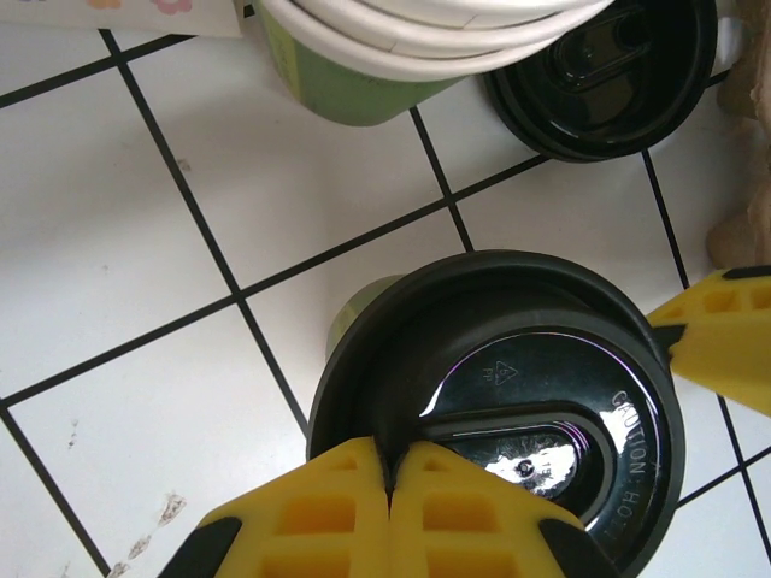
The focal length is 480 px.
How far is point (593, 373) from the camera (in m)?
0.095
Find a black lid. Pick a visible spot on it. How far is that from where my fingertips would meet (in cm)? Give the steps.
Where the fingertips would meet: at (390, 465), depth ≈ 9.4 cm
Black lid: at (608, 90), depth ≈ 20.1 cm
Forward = object depth - fingertip depth = 20.1 - 9.4 = 10.7 cm
Right of the fingertips ≈ 9.5 cm
Down from the fingertips ≈ -12.0 cm
Distance = √(forward² + right² + down²) = √(10.7² + 9.5² + (-12.0)²) = 18.7 cm
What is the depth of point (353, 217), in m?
0.202
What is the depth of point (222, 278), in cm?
19.5
